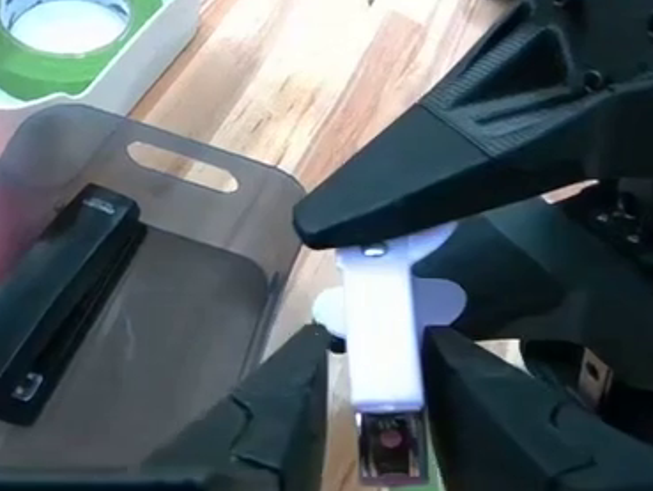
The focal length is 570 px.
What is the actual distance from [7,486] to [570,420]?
0.060m

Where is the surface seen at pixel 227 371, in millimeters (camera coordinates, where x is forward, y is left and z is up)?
(308, 54, -68)

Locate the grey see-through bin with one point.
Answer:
(202,220)

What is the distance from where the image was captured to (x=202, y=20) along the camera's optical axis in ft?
1.411

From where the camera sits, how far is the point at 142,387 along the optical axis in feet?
0.965

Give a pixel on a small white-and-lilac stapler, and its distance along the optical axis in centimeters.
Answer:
(379, 337), 9.1 centimeters

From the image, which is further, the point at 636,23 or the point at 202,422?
the point at 636,23

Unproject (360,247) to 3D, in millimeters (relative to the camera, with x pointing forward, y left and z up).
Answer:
(107, -6, 0)

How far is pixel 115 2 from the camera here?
0.392 m

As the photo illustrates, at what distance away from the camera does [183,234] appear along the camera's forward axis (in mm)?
338

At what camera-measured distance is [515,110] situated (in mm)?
110

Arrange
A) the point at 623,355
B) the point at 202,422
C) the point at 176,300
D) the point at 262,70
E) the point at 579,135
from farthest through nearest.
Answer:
the point at 262,70, the point at 176,300, the point at 623,355, the point at 579,135, the point at 202,422

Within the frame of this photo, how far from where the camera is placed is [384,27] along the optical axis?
0.473m

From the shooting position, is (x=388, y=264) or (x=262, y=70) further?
(x=262, y=70)

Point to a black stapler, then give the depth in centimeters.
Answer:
(43, 300), 25.4 centimeters

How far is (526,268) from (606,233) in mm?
28

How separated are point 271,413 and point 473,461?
0.098 ft

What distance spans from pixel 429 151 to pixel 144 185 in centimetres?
23.1

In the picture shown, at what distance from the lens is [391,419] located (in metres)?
0.084

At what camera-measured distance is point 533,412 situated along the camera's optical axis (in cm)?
7.1
